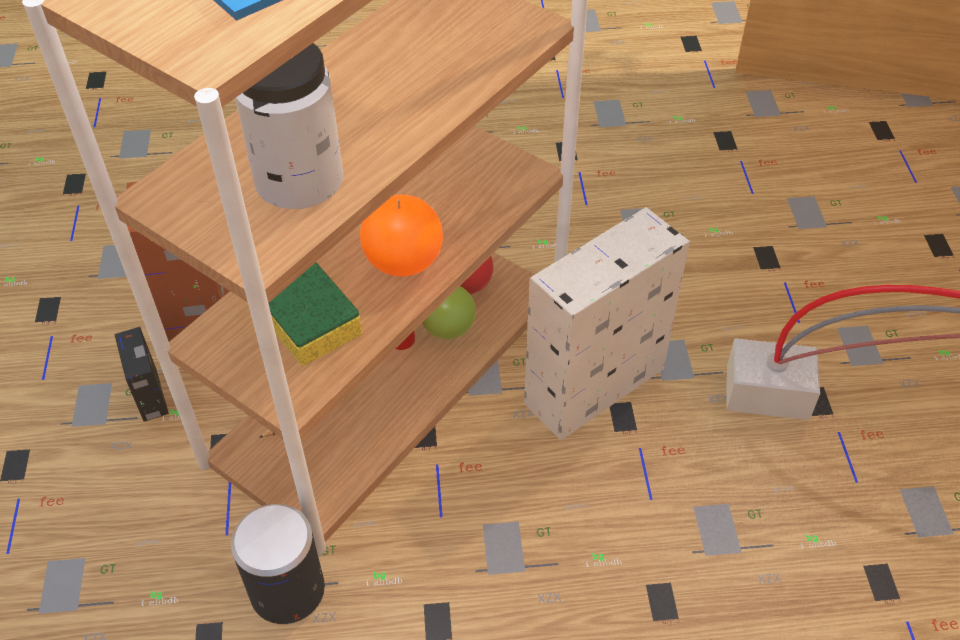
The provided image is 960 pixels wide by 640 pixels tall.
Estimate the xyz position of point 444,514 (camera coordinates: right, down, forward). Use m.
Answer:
(-0.037, 0.202, 1.138)

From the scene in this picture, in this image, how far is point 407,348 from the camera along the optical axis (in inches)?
49.55

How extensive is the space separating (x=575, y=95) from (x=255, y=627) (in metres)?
0.608

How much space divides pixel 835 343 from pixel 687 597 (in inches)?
15.05

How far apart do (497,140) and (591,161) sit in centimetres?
30.8

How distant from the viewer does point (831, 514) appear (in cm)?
113.6

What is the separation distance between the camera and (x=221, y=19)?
718mm

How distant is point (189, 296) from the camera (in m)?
1.203

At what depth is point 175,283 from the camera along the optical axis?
1.184 metres

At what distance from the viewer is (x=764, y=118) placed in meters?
1.538

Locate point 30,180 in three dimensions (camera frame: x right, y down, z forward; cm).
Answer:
(-60.2, -18.7, 146.5)

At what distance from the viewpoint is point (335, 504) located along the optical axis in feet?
3.704

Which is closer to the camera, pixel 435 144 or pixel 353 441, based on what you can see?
pixel 435 144

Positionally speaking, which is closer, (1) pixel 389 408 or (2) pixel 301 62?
(2) pixel 301 62

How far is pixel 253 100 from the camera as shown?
0.792m

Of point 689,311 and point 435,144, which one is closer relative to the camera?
point 435,144

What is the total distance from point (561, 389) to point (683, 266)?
0.583 feet
